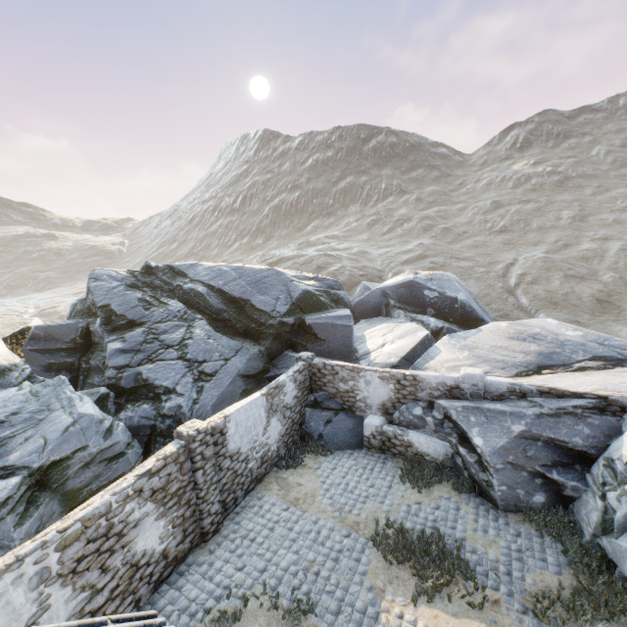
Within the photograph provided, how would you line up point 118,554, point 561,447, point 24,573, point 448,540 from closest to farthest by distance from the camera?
point 24,573 → point 118,554 → point 448,540 → point 561,447

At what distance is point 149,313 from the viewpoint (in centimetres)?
1502

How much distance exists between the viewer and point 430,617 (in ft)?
21.5

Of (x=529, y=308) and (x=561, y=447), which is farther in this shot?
(x=529, y=308)

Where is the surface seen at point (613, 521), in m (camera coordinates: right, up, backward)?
(7.21, -5.00, -7.52)

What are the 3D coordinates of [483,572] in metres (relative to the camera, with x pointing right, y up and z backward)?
(4.00, -6.09, -7.37)

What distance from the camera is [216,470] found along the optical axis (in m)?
8.69

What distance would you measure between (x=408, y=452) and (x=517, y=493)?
3.36 meters

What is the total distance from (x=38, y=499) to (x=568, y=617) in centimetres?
1267

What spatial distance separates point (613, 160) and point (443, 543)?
90.4 meters

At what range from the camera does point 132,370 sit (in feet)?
41.3

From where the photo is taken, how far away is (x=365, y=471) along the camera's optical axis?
10875 millimetres

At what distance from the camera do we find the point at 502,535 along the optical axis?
27.1 ft

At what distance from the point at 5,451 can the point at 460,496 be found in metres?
13.4

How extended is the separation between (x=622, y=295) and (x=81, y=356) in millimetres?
44653

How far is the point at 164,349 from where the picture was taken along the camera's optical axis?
13.5 meters

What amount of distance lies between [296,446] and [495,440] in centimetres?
693

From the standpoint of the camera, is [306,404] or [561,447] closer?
[561,447]

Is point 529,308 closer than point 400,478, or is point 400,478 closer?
point 400,478

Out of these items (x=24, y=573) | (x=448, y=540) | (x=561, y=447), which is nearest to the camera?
(x=24, y=573)

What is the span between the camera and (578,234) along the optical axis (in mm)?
44219

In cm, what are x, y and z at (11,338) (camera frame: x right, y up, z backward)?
(-1489, -123, -1545)

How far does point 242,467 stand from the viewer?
981 centimetres
